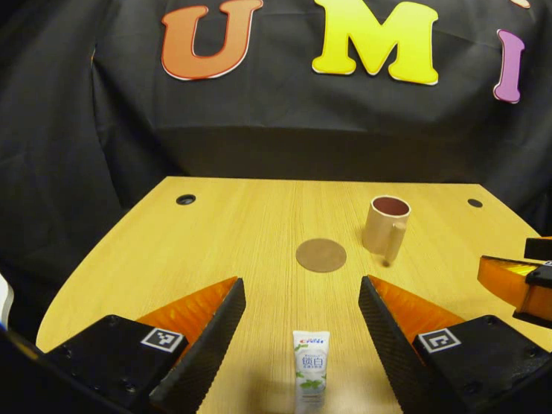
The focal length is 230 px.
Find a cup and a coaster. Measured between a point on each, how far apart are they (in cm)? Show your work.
Cup: pixel (384, 232), depth: about 35.9 cm
Coaster: pixel (321, 253), depth: about 37.9 cm
Gap in the image plane: about 11.0 cm
Depth gap = 37.9 - 35.9 = 2.0 cm
Total distance = sqrt(gap in the image plane^2 + depth gap^2) = sqrt(11.0^2 + 2.0^2) = 11.2 cm
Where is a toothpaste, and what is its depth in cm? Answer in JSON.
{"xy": [311, 342], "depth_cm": 21.4}
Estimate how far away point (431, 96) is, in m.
0.54
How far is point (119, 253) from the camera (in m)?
0.31
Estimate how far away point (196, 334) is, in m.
0.07
